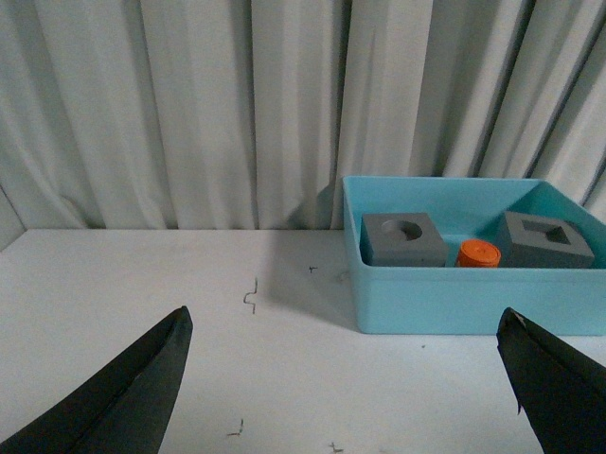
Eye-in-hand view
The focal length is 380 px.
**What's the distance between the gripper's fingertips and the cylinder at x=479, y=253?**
Around 41.3 cm, I'd say.

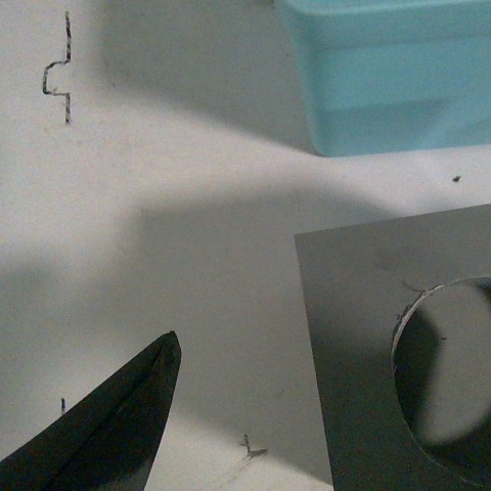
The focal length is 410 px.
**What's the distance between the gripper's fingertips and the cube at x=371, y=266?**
Around 2.2 cm, I'd say.

